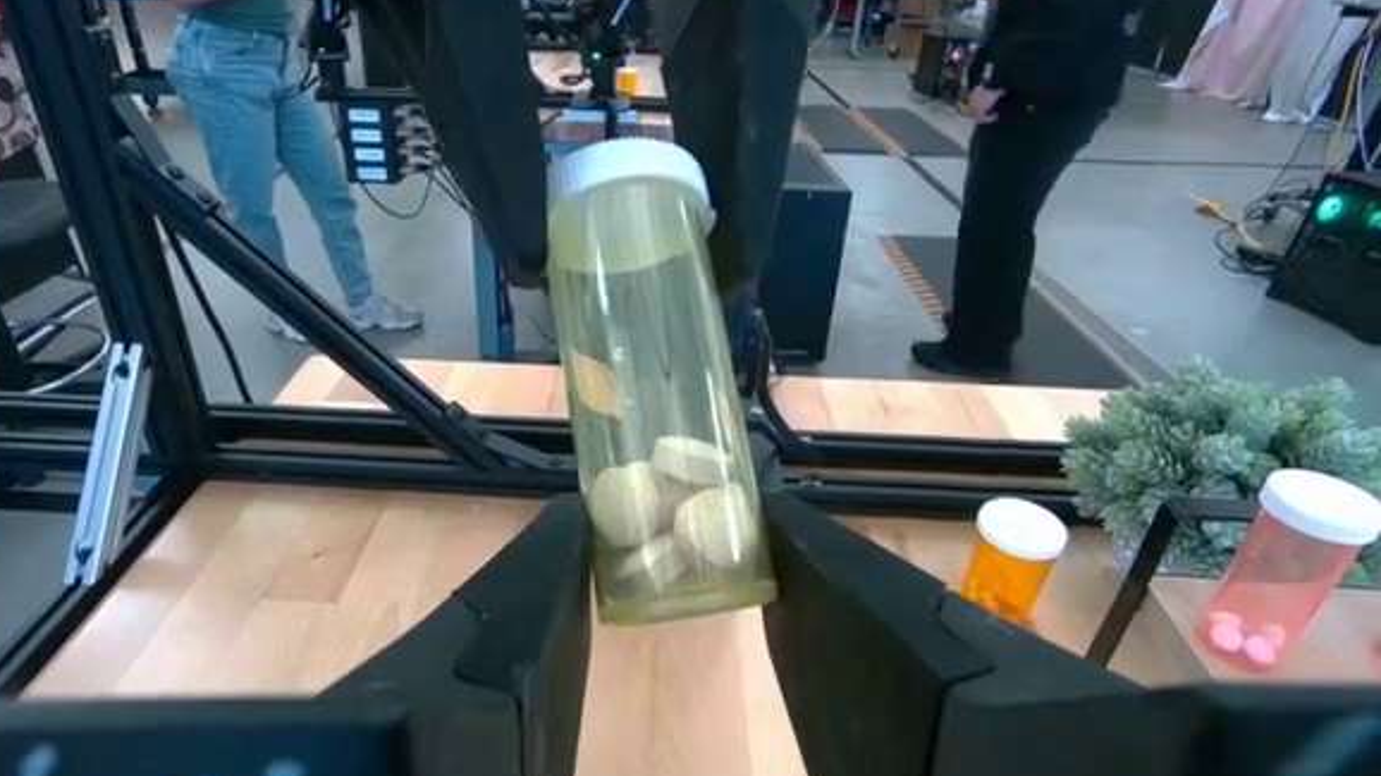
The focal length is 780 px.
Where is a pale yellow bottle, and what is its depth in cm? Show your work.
Pixel: (655, 416)
Edge pixels: (610, 142), (690, 615)
Apparent span = sqrt((690 - 610)^2 + (615 - 142)^2) = 480 px
Actual span ≈ 6.5 cm
Distance = focal length * actual span / apparent span = 780 * 6.5 / 480 = 10.6 cm
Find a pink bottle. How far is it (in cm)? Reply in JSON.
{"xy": [1315, 528], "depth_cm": 21.4}
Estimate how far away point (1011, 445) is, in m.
0.567
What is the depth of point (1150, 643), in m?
0.270
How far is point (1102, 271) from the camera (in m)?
3.220
